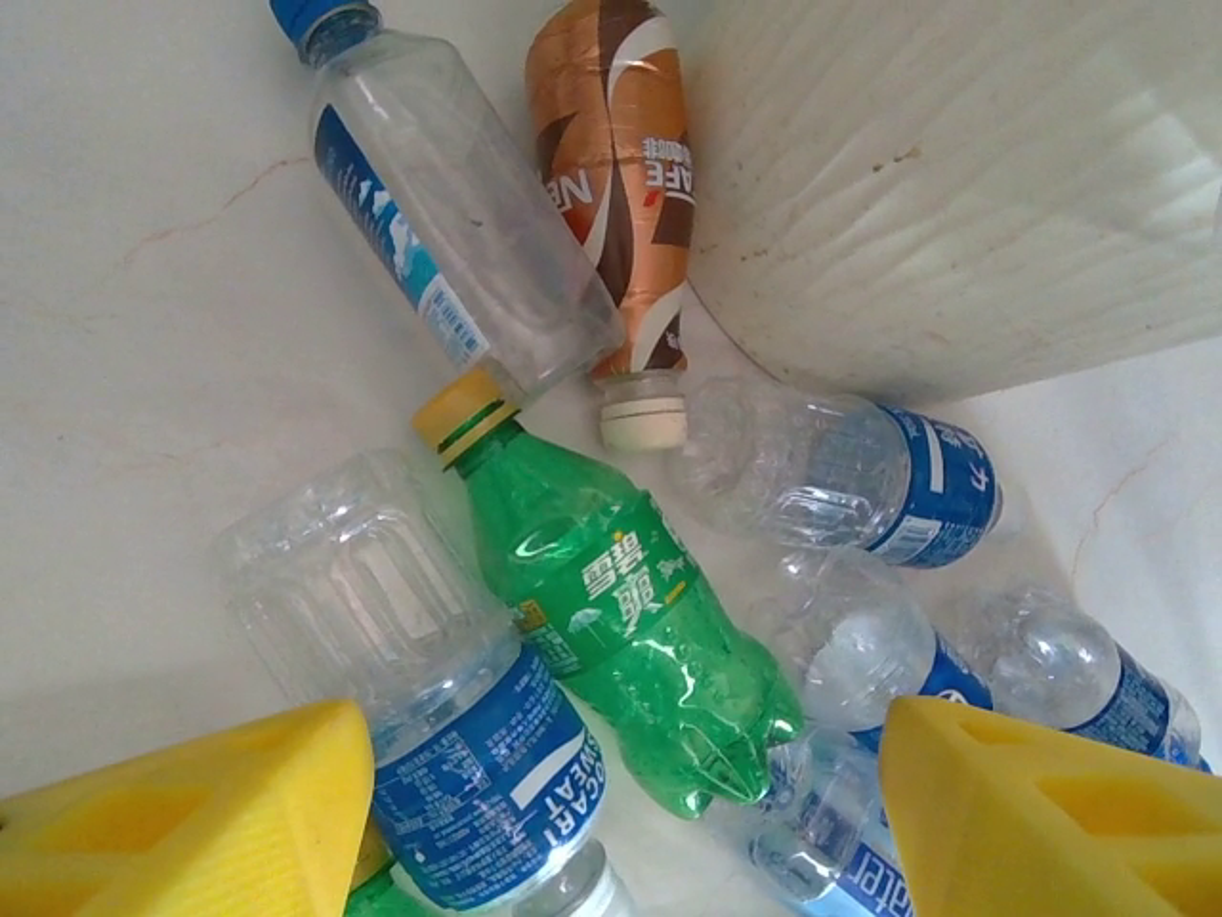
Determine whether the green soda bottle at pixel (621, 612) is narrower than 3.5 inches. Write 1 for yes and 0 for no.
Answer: 1
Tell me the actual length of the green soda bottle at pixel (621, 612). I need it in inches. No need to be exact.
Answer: 6 inches, roughly.
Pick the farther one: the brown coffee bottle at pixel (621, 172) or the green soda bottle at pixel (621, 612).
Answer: The brown coffee bottle.
